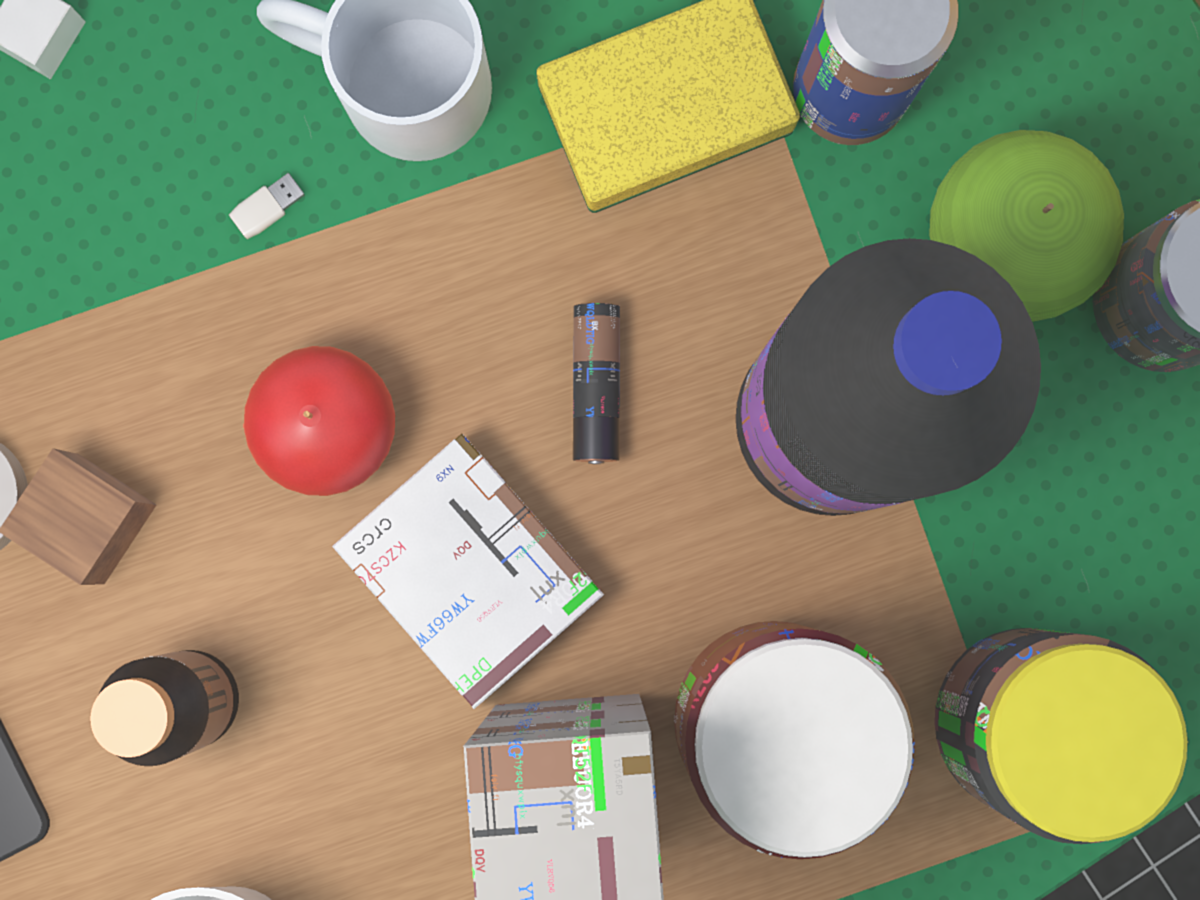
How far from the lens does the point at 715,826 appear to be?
35.55 inches

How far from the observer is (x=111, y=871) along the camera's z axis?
90.2 cm

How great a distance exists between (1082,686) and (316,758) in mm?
340

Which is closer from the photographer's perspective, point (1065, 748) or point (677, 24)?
point (1065, 748)

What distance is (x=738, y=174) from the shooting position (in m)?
0.921

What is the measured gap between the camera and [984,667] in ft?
2.740

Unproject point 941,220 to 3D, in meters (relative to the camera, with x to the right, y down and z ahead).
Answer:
(0.147, -0.099, 0.867)

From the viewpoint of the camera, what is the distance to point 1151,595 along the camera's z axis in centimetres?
90.9

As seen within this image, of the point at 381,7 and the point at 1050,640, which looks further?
the point at 381,7

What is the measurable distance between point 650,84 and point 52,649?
1.209ft

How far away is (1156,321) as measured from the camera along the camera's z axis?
32.67 inches

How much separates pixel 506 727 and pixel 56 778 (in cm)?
25.5

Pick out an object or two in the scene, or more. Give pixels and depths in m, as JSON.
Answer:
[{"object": "battery", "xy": [596, 383], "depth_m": 0.894}, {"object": "bottle", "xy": [890, 381], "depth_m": 0.631}]

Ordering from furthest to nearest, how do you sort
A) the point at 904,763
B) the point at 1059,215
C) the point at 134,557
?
the point at 134,557
the point at 1059,215
the point at 904,763

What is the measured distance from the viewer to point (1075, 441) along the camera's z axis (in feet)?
2.997

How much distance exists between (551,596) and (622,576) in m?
0.043

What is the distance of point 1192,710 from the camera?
906 mm

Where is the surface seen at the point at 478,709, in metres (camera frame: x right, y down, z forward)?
(-0.055, 0.117, 0.906)
